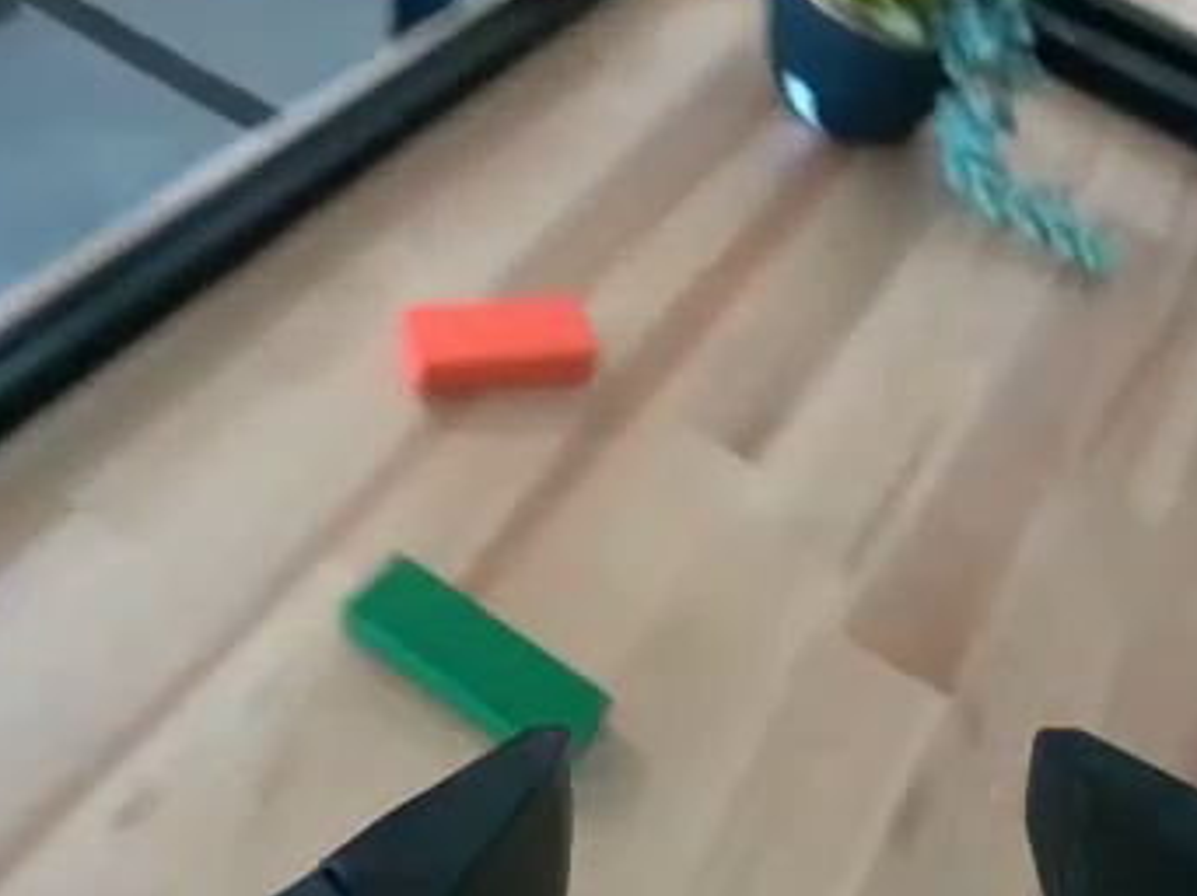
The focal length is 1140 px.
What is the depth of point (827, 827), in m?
0.319
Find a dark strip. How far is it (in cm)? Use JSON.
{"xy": [215, 92], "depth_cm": 175.3}
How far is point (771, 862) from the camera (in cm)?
31.0
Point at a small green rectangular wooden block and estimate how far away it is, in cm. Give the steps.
Pixel: (418, 624)
Endpoints: (365, 585), (588, 742)
Size in the image = √((588 − 365)² + (742 − 585)²) = 273 px
Real size ≈ 7.6 cm
Distance = focal length × real size ÷ size in the image = 1140 × 7.6 ÷ 273 = 31.7 cm
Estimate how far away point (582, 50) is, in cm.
50.2
